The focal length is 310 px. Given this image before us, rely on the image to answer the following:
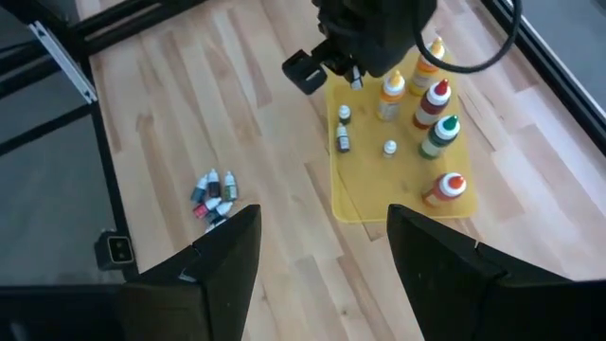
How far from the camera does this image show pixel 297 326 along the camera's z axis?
44.3cm

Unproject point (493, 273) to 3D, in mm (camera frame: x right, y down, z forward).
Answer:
(40, 22, 63)

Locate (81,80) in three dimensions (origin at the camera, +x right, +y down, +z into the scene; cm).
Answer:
(-42.2, -16.8, 58.6)

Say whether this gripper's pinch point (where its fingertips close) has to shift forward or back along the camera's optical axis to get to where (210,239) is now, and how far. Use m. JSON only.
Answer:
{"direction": "back", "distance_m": 0.031}

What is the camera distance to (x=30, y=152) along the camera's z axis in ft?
5.301

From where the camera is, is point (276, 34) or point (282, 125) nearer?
point (282, 125)

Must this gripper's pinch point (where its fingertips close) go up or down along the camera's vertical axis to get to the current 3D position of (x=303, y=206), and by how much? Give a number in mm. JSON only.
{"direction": "down", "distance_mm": 41}

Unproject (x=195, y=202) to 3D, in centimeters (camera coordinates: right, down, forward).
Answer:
(-17.6, 5.7, 51.5)

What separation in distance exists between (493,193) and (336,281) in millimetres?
266

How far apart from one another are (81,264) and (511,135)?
169.1 centimetres

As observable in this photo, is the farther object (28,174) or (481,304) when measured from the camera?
(28,174)

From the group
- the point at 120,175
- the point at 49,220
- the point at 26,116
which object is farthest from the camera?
the point at 26,116

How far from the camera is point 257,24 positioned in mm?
596

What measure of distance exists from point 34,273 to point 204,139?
1.486 m

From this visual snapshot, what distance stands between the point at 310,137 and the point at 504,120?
30.6cm

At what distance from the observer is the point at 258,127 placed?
1.761 feet

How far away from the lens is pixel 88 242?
1.419 meters

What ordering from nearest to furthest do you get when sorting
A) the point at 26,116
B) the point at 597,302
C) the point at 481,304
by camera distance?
the point at 597,302 → the point at 481,304 → the point at 26,116

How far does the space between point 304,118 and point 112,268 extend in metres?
0.381

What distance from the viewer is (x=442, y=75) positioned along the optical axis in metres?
0.513

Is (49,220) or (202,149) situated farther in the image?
(49,220)

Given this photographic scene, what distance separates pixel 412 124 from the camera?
1.631ft

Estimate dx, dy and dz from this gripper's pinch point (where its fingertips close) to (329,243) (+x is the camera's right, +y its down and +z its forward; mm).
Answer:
(32, 96, 358)

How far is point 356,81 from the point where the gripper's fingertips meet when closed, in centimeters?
36.2

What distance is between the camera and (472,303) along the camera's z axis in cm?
6.7

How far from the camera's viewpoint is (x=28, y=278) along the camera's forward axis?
1.418m

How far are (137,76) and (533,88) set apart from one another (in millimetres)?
705
